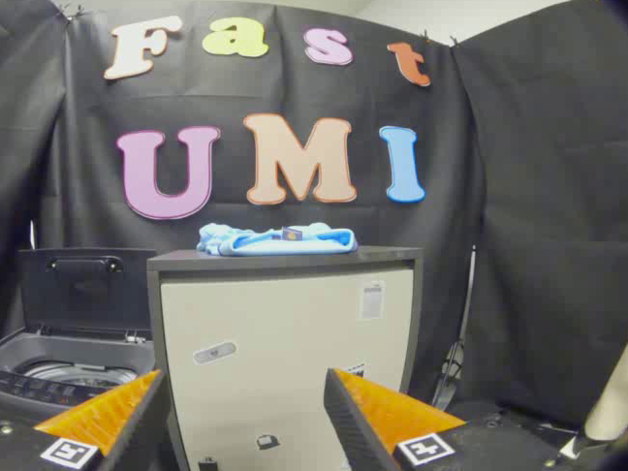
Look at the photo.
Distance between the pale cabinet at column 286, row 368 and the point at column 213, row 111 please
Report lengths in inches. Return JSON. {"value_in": 32.2}
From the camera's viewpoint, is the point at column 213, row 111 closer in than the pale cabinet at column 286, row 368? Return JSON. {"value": false}
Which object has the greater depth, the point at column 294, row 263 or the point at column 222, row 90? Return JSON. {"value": "point at column 222, row 90"}
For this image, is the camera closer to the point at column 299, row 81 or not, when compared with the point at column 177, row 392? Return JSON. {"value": false}
